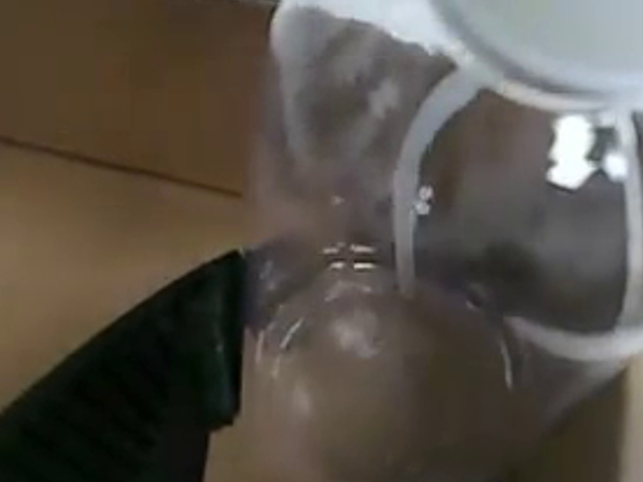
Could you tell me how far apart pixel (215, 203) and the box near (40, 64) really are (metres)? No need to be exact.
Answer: Roughly 0.04 m in a straight line.
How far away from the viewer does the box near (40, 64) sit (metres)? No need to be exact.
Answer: About 0.15 m.
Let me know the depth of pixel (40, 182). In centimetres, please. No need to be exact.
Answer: About 18 cm.
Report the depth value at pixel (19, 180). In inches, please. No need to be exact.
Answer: Approximately 7 in.
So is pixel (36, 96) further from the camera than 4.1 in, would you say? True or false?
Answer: true
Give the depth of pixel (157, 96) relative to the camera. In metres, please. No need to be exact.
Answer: Approximately 0.15 m.
